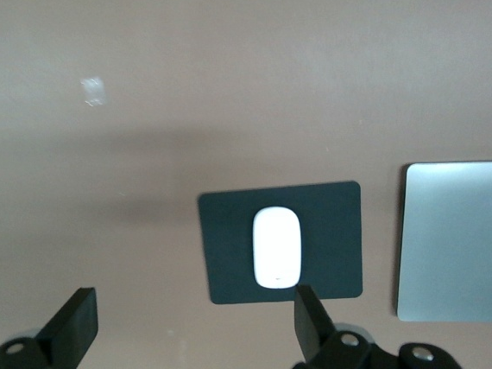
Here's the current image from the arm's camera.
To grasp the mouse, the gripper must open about 6 cm.
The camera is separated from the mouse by 42 cm.
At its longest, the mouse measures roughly 11 cm.
